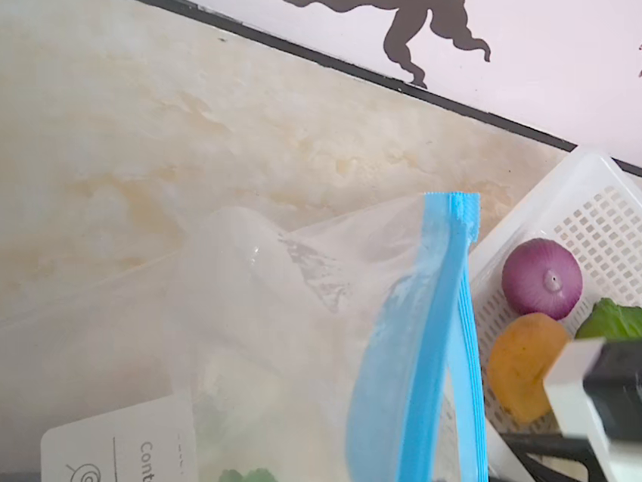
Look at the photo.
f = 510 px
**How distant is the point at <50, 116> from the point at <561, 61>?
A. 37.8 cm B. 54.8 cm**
B. 54.8 cm

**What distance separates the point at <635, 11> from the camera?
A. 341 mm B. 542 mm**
B. 542 mm

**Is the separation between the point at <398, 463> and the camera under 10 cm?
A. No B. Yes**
B. Yes

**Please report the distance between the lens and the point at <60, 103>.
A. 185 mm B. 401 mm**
B. 401 mm

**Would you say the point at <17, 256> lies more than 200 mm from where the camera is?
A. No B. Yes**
B. Yes

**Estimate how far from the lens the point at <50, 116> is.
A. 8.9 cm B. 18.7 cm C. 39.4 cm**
C. 39.4 cm

